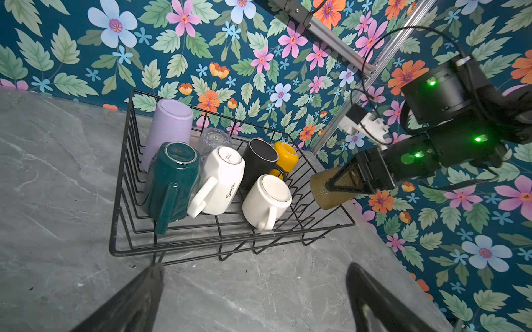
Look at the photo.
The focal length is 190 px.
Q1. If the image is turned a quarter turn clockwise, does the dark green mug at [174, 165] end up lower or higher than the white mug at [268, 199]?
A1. Higher

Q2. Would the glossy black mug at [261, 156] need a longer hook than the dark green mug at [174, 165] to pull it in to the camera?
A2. Yes

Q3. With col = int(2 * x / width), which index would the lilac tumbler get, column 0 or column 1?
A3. Column 0

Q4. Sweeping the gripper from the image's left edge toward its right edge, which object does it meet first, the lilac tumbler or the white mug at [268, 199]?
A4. The lilac tumbler

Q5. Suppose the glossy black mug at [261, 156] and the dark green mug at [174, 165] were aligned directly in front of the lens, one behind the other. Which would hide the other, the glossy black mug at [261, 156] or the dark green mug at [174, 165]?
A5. The dark green mug

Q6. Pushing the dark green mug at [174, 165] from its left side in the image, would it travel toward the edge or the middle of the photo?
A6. The middle

